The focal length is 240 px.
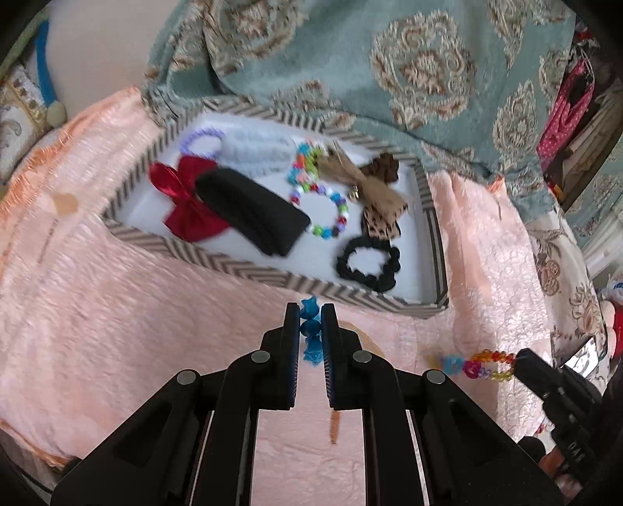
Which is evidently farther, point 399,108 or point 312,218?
point 399,108

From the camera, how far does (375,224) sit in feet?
0.837

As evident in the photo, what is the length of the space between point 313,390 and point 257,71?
431mm

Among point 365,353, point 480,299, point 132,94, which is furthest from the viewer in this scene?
point 132,94

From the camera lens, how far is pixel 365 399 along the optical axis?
2.55 inches

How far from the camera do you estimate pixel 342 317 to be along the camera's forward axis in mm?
199

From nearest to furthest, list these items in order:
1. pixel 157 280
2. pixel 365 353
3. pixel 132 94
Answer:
1. pixel 365 353
2. pixel 157 280
3. pixel 132 94

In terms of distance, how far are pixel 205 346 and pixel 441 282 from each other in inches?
8.56

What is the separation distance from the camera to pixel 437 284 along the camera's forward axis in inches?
8.34

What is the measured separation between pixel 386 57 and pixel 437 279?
0.352 m

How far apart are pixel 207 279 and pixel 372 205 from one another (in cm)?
18.6

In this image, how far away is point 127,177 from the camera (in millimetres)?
181

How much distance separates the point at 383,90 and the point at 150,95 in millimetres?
383

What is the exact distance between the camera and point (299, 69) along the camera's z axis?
0.300 m

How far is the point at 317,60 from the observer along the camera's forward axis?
0.287 meters

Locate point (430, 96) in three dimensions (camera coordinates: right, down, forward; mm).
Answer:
(215, -280, 316)

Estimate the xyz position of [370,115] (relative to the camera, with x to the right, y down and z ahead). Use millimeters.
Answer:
(101, -229, 336)

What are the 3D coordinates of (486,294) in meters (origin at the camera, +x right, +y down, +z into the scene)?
(0.238, 0.052, 0.255)

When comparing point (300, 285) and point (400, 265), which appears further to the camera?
point (400, 265)

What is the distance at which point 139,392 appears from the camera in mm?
125

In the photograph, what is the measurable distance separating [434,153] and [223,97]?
1.227ft

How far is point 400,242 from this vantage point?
0.842 feet

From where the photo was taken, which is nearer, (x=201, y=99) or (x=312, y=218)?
(x=312, y=218)
